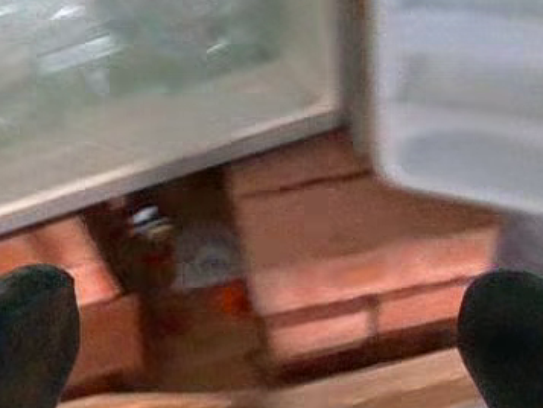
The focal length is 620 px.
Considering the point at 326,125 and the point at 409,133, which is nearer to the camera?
the point at 409,133

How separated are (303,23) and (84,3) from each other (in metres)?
0.184

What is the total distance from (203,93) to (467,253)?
27.4 cm

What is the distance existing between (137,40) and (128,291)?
27.1cm

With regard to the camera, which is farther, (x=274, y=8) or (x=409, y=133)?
(x=274, y=8)

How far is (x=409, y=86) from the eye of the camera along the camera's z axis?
378 millimetres

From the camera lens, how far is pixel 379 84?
0.381m

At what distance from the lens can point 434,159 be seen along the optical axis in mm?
404

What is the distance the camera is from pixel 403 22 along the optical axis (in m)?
0.354

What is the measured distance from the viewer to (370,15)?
0.356 meters

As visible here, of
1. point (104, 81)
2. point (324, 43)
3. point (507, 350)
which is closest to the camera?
point (507, 350)

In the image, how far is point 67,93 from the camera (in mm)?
579

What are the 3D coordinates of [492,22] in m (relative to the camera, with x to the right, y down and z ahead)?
(0.114, -0.093, 0.339)

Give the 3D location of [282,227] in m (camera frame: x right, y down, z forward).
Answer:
(0.008, 0.021, 0.531)

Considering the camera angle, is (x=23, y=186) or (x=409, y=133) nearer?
(x=409, y=133)

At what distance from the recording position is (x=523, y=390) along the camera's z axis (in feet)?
0.273

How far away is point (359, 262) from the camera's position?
1.672 ft

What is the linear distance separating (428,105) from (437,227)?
6.02 inches

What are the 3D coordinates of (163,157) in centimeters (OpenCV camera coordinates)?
(-9.4, -4.0, 54.4)

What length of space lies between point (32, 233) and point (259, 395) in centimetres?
25.9

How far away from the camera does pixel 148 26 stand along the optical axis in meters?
0.556

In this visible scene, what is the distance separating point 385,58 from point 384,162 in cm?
7.6

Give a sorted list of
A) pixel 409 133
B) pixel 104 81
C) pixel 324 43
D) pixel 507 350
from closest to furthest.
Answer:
pixel 507 350 < pixel 409 133 < pixel 324 43 < pixel 104 81
